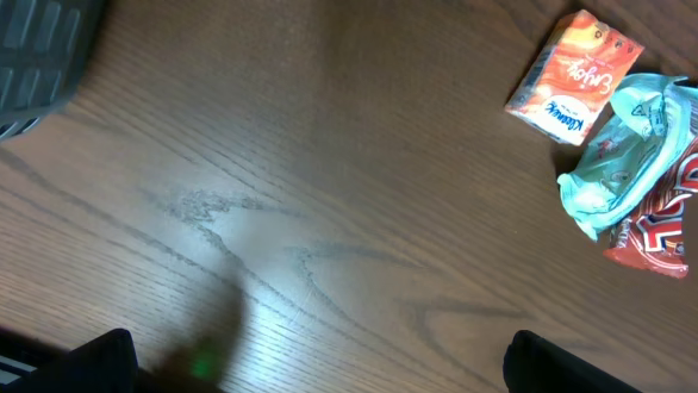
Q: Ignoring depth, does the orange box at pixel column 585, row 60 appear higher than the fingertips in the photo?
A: yes
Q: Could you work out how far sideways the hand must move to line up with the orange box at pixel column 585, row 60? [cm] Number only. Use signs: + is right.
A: 17.6
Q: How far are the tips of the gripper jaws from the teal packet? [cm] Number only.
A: 29.3
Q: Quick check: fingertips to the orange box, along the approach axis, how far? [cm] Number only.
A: 20.1
